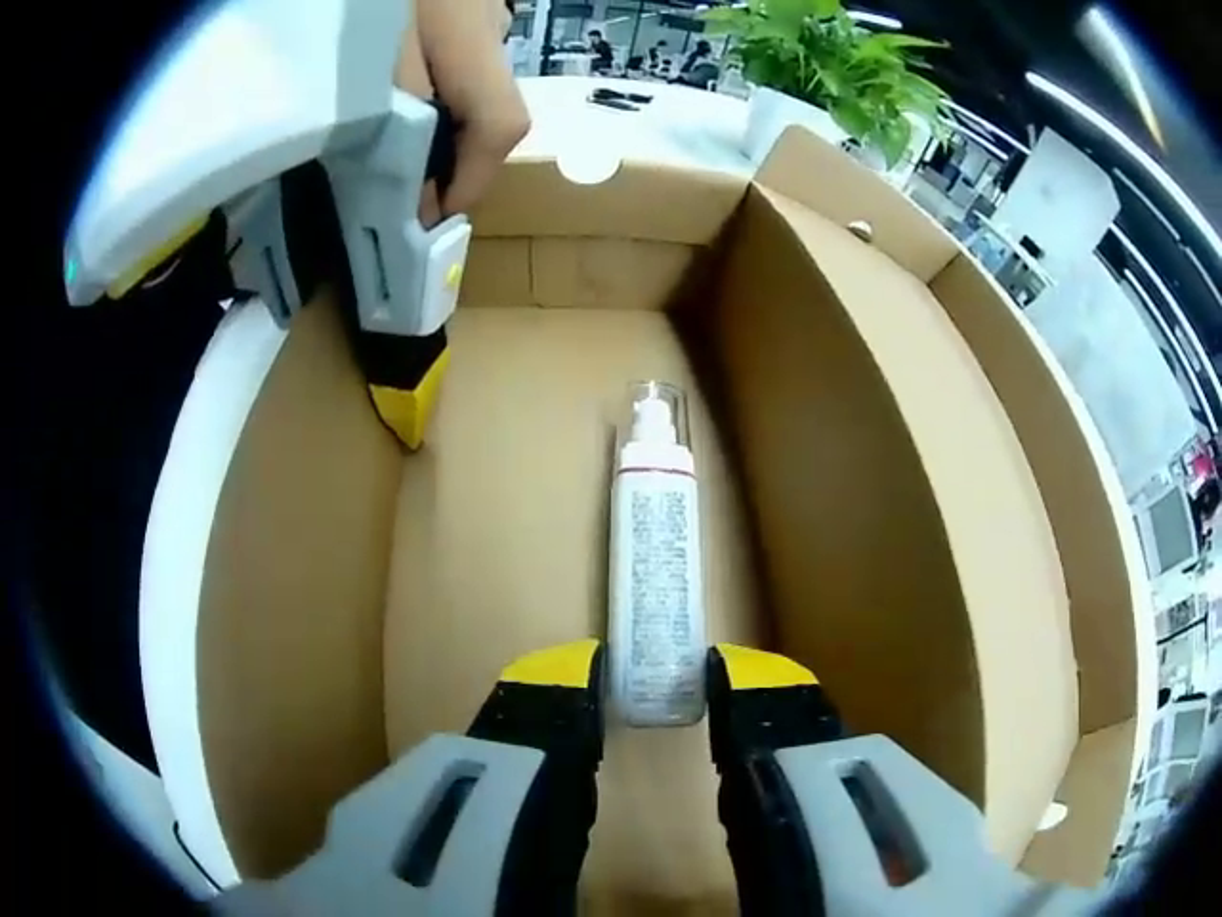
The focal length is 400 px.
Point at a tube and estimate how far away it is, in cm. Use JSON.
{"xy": [655, 629], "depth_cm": 11.0}
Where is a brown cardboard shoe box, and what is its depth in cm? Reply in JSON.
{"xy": [913, 507], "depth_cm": 8.4}
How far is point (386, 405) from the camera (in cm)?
11.8
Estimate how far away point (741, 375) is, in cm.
17.7
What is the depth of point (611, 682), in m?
0.105
